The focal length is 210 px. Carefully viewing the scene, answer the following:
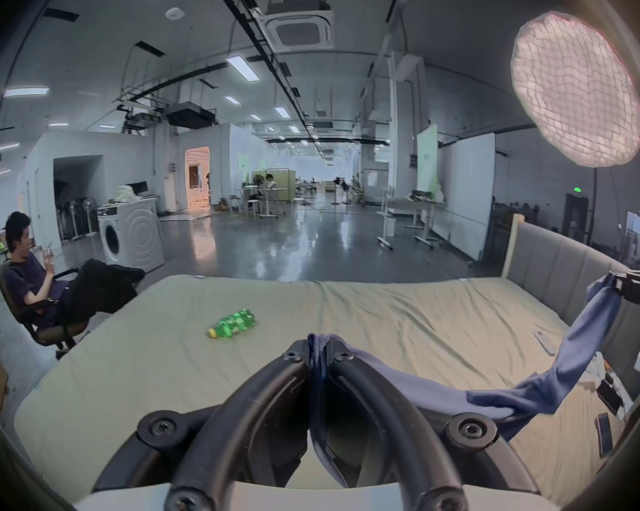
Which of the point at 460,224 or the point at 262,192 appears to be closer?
the point at 460,224

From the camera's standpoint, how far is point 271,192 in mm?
6010

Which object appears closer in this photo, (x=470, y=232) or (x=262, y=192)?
(x=470, y=232)

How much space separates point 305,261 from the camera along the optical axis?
2613mm

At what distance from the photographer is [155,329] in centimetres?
57.7

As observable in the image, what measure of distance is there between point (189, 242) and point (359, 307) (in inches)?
138.56

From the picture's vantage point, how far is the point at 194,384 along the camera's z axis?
1.353 ft

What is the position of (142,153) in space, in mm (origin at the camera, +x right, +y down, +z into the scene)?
(-5654, -3214, 4693)

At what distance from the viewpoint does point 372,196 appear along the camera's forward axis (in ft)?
21.962

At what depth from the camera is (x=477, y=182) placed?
232.6cm

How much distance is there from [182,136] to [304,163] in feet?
14.438

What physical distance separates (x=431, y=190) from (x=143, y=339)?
4.174 meters

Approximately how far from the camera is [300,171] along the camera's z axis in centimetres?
675.9

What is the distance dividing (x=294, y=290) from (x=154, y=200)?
2.223m

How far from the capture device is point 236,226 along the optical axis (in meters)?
4.359

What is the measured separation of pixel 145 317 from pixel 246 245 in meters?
2.698

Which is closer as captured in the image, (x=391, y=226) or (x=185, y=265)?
(x=185, y=265)

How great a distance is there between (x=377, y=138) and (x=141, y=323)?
7721 millimetres

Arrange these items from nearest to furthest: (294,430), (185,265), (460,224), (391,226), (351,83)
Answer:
(294,430)
(185,265)
(460,224)
(391,226)
(351,83)

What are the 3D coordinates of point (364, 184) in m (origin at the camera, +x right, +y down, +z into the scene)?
(1.464, -2.327, 6.611)

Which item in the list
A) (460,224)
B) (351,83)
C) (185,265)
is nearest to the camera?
(185,265)

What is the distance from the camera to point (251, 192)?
5880 mm

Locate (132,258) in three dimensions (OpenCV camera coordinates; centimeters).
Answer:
(-198.8, 5.2, 168.2)
